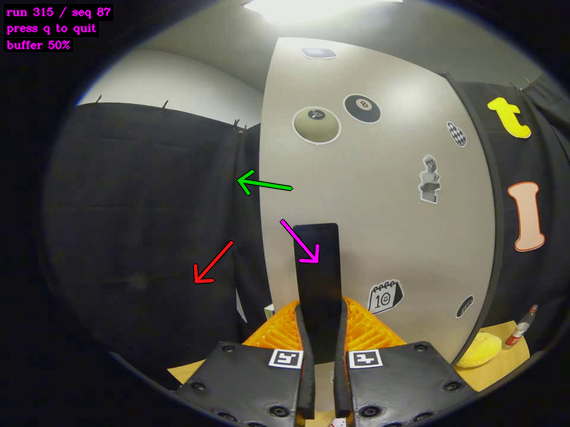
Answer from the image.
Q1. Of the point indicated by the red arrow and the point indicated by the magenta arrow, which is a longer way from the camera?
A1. point indicated by the red arrow

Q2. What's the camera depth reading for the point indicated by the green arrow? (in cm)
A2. 109.6

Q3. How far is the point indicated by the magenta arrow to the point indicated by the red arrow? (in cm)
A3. 93.5

